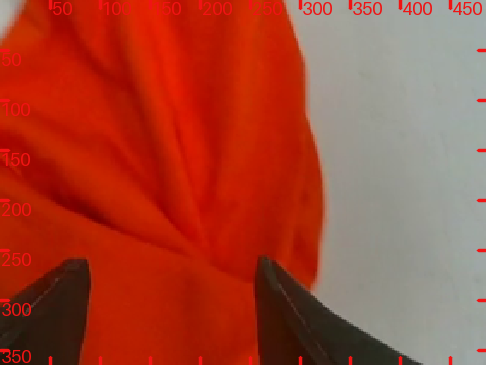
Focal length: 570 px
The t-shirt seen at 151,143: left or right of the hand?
Left.
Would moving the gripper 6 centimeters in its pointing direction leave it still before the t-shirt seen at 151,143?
Yes.
